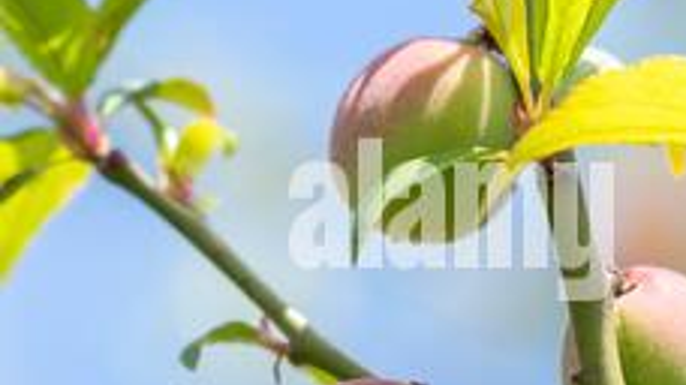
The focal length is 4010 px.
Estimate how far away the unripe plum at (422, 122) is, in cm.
50.3
